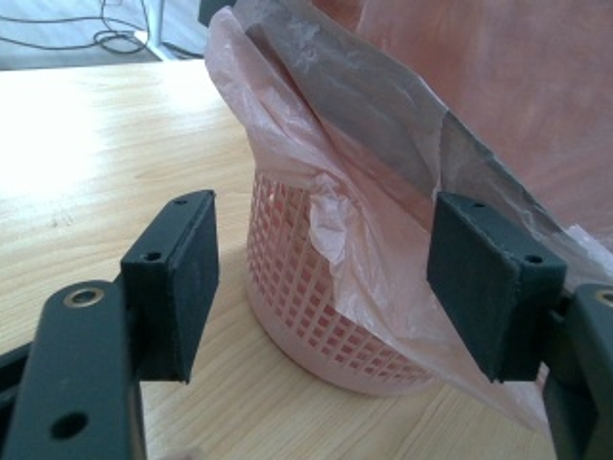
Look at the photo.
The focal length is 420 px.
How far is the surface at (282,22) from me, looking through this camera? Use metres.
0.121 metres
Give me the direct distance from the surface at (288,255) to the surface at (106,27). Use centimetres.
225.0 centimetres
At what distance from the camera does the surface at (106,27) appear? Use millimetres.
1999 millimetres
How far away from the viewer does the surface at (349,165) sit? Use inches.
5.5 inches
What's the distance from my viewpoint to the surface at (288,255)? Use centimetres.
23.2 centimetres
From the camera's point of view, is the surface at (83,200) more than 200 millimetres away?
yes
